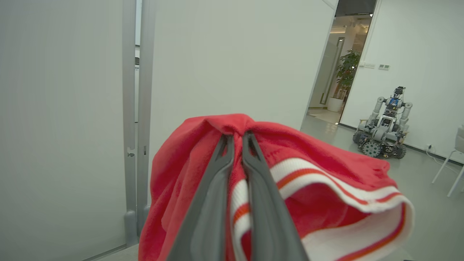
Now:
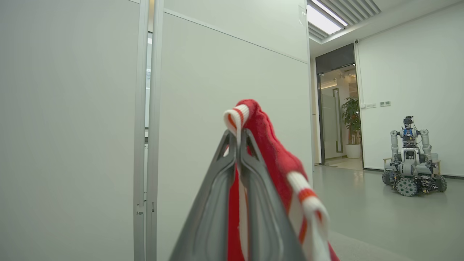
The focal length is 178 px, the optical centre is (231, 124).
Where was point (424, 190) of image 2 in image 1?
[385, 154]
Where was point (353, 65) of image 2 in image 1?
[370, 16]
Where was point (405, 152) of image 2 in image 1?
[383, 119]
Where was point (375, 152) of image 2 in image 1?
[355, 111]
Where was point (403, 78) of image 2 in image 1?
[413, 44]
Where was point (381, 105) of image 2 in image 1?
[379, 68]
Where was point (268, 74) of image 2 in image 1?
[289, 13]
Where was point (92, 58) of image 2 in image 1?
out of view
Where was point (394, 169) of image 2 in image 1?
[366, 130]
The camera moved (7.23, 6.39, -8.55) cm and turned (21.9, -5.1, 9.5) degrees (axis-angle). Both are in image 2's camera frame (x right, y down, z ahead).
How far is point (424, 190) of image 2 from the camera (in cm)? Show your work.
In image 1: (385, 154)
Lens distortion: too large to triangulate
Depth by eye: about 197.2 cm
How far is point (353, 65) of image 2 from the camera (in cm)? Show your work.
In image 1: (370, 16)
Lens distortion: too large to triangulate
Depth by eye: about 359.3 cm
